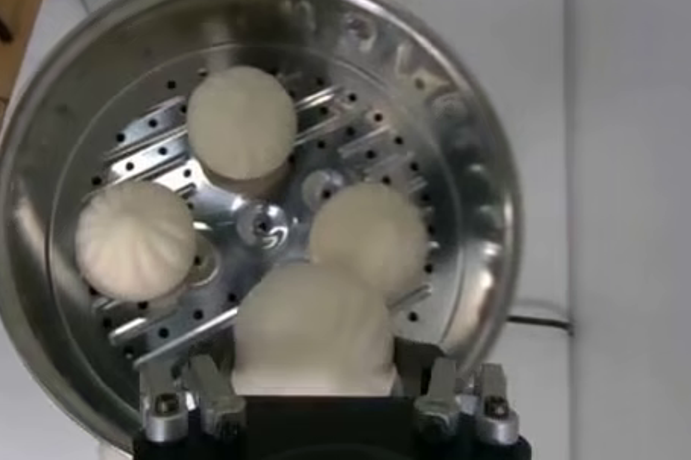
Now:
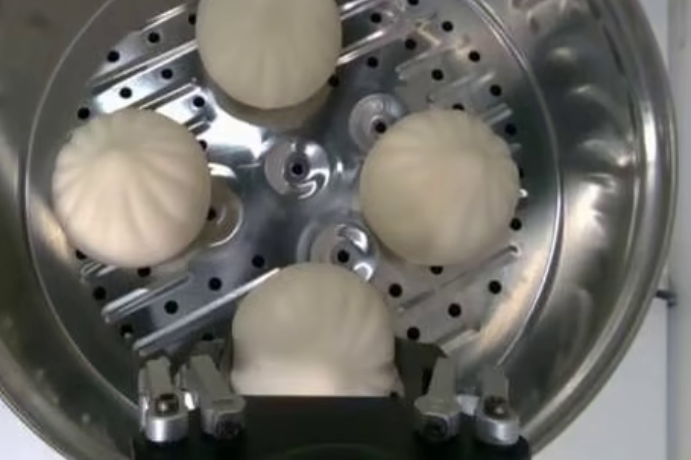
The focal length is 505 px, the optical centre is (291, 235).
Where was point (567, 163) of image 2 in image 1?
[466, 221]
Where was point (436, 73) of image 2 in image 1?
[369, 153]
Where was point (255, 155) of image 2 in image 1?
[230, 215]
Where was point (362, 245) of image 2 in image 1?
hidden
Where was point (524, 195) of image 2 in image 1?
[435, 246]
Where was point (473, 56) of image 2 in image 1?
[397, 140]
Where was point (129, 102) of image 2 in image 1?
[133, 173]
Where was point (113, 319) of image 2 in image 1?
[117, 342]
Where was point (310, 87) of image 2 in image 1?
[273, 164]
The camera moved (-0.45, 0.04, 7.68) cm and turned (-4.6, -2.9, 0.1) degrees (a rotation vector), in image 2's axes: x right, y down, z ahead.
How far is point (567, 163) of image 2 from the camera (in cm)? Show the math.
Same point in image 1: (466, 221)
Lens distortion: small
Corrected for the turn = (466, 221) rotated by (4.6, 2.9, -0.1) degrees = (496, 179)
Shift in x = 496 − 567 = -71 px
Pixels from centre = 496 − 291 = 205 px
Depth = (focal length × move right − pixels from centre × move ahead) ÷ shift = (505 × (-0.45) − 205 × 7.68) ÷ (-71) = (-227.25 − 1574.4) ÷ (-71) = -1801.65 ÷ (-71) = 25.4 cm
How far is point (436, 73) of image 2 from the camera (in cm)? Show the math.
Same point in image 1: (369, 153)
Lens distortion: small
Corrected for the turn = (369, 153) rotated by (4.6, 2.9, -0.1) degrees = (397, 110)
Shift in x = 397 − 436 = -39 px
Pixels from centre = 397 − 291 = 106 px
Depth = (focal length × move right − pixels from centre × move ahead) ÷ shift = (505 × (-0.45) − 106 × 7.68) ÷ (-39) = (-227.25 − 814.08) ÷ (-39) = -1041.33 ÷ (-39) = 26.7 cm
